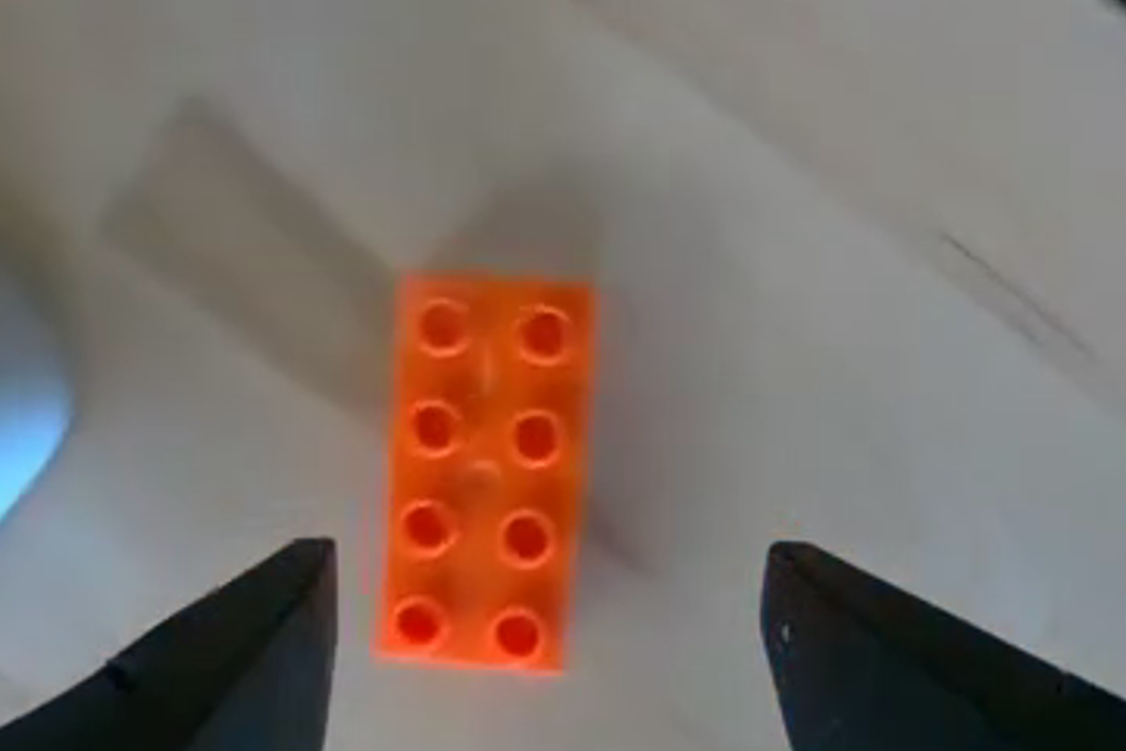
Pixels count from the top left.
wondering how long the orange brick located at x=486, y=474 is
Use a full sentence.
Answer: In the real world, the longest dimension of the orange brick located at x=486, y=474 is about 64 millimetres.
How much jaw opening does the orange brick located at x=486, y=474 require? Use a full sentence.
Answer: The breadth of the orange brick located at x=486, y=474 is about 31 millimetres.
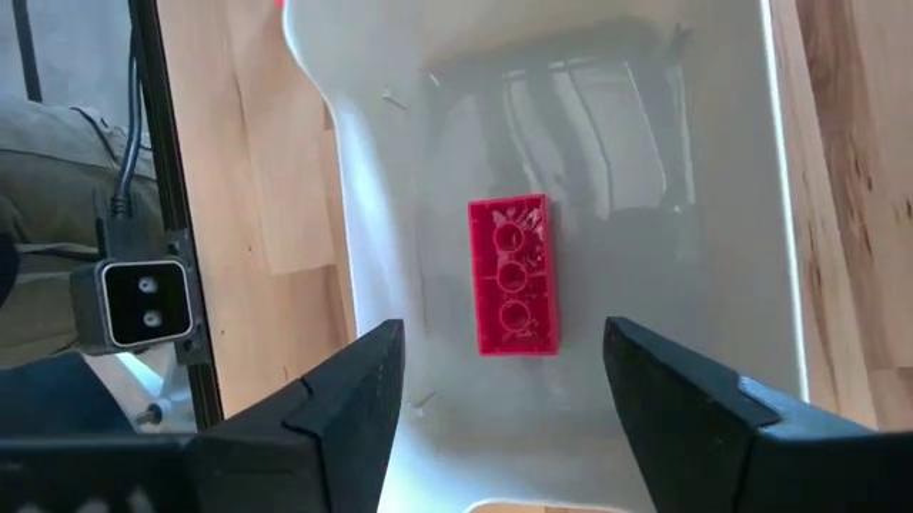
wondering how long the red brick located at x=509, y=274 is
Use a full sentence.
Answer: In the real world, the longest dimension of the red brick located at x=509, y=274 is about 65 millimetres.
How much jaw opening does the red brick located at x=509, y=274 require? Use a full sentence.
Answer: The breadth of the red brick located at x=509, y=274 is about 33 millimetres.
